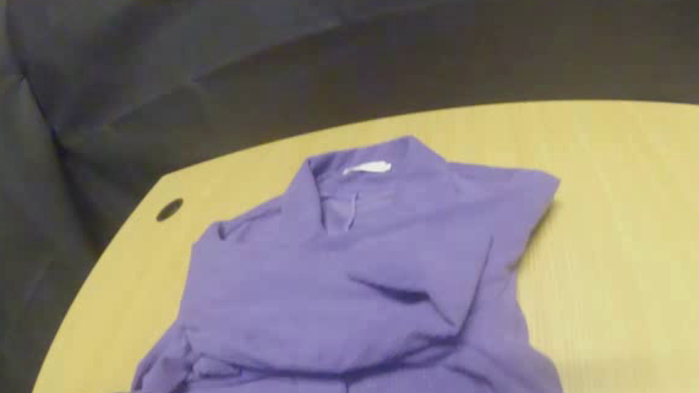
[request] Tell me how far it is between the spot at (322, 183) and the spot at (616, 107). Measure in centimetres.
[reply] around 40 cm
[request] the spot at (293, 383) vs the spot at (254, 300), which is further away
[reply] the spot at (254, 300)
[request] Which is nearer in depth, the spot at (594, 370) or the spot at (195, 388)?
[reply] the spot at (594, 370)
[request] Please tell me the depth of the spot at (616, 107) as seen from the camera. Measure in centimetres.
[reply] around 44 cm
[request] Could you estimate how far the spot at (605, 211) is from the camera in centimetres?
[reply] around 29 cm
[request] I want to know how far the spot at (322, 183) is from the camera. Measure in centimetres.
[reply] around 46 cm
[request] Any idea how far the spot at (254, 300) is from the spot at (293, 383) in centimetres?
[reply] around 8 cm
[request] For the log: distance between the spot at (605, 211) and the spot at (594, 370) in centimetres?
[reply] around 17 cm
